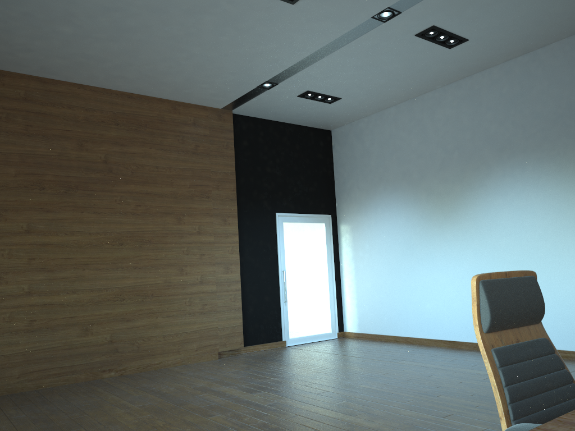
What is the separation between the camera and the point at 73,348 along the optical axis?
5989mm

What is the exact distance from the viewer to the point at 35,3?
448 centimetres

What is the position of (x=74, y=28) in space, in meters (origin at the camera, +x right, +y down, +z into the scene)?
(-2.12, -2.09, 4.95)

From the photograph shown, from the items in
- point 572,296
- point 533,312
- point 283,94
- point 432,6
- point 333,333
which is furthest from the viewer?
point 333,333

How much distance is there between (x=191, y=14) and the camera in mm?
4811

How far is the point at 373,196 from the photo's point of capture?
26.9 feet

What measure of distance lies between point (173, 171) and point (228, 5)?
2.81 meters

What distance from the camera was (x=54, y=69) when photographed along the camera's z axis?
19.2 feet

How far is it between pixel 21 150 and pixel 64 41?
1.45 m

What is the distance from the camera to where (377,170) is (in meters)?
8.13

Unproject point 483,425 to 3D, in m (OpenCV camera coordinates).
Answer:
(1.41, 1.34, 3.57)

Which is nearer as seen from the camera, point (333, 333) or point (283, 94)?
point (283, 94)

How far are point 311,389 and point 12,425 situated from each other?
269 cm

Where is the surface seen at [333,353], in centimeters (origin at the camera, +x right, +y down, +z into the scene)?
(66, 164, 709)

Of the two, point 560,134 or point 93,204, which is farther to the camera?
point 93,204

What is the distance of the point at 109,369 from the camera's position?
6190 mm

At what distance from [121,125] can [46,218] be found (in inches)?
61.7

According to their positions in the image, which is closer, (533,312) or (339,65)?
(533,312)

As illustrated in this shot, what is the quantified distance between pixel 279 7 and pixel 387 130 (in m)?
3.63

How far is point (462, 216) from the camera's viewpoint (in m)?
6.87

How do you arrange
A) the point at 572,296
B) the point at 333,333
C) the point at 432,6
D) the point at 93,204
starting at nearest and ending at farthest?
the point at 432,6 → the point at 572,296 → the point at 93,204 → the point at 333,333

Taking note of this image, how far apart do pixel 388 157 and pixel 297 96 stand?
5.96 feet

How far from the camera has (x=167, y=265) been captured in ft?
22.3
